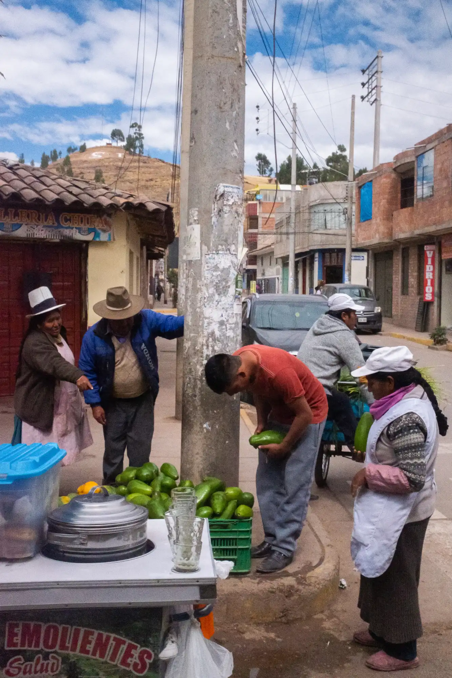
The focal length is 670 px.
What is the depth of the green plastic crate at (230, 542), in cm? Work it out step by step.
Endpoints: (231, 518), (231, 573)
Real size ≈ 33.5 cm
Apparent size = 573 − 518 = 55 px
Depth = focal length × real size / apparent size = 670 × 33.5 / 55 = 408.1 cm
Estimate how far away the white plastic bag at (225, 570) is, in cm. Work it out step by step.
Endpoints: (214, 565), (234, 565)
Real size ≈ 7.8 cm
Apparent size = 234 − 214 = 20 px
Depth = focal length × real size / apparent size = 670 × 7.8 / 20 = 261.3 cm
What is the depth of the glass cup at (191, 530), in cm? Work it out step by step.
Endpoints: (175, 530), (202, 530)
Real size ≈ 9.7 cm
Apparent size = 202 − 175 = 27 px
Depth = focal length × real size / apparent size = 670 × 9.7 / 27 = 240.7 cm
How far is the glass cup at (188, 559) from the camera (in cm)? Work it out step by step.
Endpoints: (187, 544), (187, 572)
Real size ≈ 9.9 cm
Apparent size = 572 − 544 = 28 px
Depth = focal length × real size / apparent size = 670 × 9.9 / 28 = 236.9 cm
